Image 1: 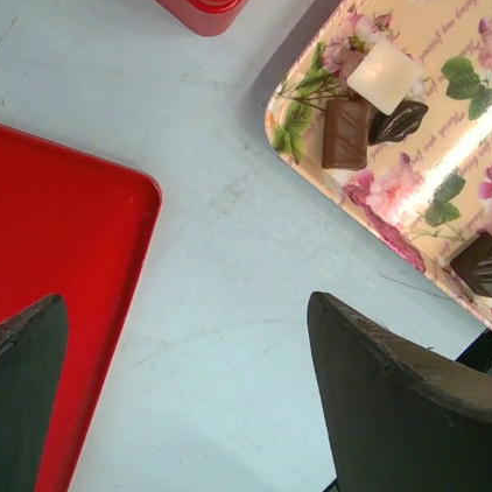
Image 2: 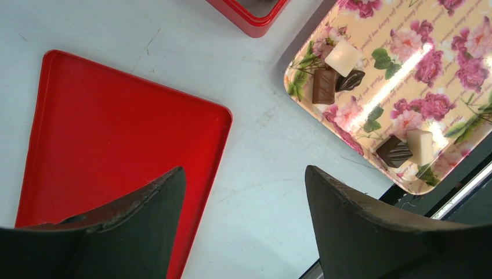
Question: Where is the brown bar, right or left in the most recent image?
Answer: right

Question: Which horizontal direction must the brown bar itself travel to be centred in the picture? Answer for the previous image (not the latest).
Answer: left

